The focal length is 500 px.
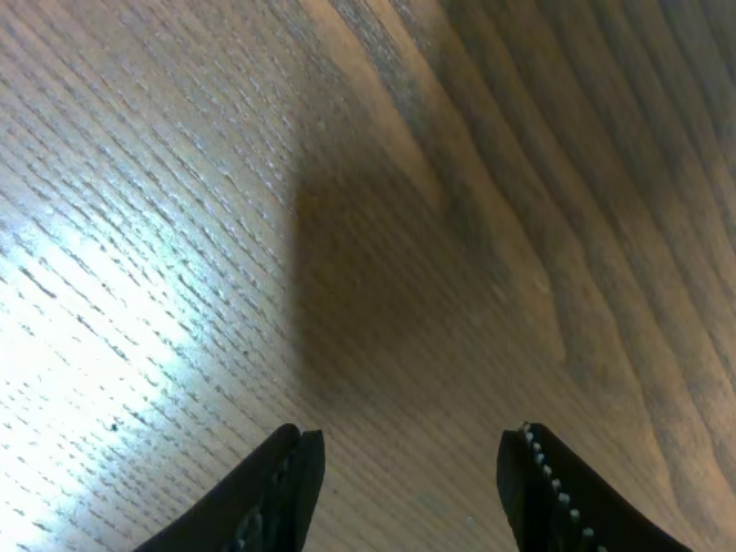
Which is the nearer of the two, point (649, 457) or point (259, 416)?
point (259, 416)

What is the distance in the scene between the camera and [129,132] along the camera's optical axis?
11.3 centimetres

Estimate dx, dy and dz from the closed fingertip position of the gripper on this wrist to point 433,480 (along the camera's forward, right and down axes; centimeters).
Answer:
(5.3, 1.2, 2.7)

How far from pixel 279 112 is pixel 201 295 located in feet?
0.155

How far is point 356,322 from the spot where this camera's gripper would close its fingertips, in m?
0.044

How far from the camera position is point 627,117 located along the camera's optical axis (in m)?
0.128

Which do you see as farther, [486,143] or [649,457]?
[649,457]

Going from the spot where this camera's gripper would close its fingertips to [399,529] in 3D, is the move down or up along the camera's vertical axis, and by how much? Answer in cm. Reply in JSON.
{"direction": "down", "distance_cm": 4.3}

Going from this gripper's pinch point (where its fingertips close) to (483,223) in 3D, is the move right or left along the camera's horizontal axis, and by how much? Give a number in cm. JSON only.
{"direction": "right", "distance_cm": 2.3}

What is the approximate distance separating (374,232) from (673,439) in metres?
0.125

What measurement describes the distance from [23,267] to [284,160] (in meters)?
0.062

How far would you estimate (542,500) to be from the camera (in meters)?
0.077

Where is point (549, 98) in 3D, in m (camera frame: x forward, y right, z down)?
(0.124, 0.047, -0.045)

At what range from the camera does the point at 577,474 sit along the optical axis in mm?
72

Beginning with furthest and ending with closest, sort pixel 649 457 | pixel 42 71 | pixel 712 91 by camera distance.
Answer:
pixel 649 457 → pixel 712 91 → pixel 42 71

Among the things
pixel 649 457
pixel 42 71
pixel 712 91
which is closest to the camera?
pixel 42 71

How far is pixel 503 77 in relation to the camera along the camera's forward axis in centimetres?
12.1

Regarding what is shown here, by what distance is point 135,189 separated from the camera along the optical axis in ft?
0.382

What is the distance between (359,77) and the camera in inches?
4.59

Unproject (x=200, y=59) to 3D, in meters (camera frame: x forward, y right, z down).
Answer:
(0.111, -0.036, -0.047)

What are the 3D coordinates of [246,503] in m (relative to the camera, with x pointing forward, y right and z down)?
(0.066, -0.016, 0.030)

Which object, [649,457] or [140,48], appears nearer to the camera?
[140,48]

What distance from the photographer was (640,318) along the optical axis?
0.473ft

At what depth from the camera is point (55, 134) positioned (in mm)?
111

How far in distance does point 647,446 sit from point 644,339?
0.040 meters

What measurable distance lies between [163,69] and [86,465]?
9.8cm

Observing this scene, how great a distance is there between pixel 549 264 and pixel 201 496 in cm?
11.4
